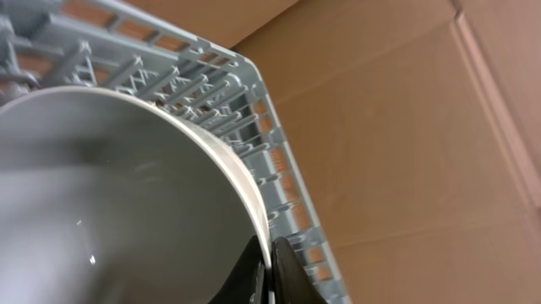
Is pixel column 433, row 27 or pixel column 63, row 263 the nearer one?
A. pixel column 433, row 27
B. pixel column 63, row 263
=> B. pixel column 63, row 263
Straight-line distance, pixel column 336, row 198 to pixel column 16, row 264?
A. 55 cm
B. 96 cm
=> A. 55 cm
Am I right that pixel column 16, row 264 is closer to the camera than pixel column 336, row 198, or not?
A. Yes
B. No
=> A. Yes
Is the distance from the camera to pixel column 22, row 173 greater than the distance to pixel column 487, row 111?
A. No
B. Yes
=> A. No
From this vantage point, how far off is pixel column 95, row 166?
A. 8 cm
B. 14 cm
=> B. 14 cm
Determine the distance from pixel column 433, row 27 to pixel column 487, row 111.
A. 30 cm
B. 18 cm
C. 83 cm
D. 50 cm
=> B. 18 cm
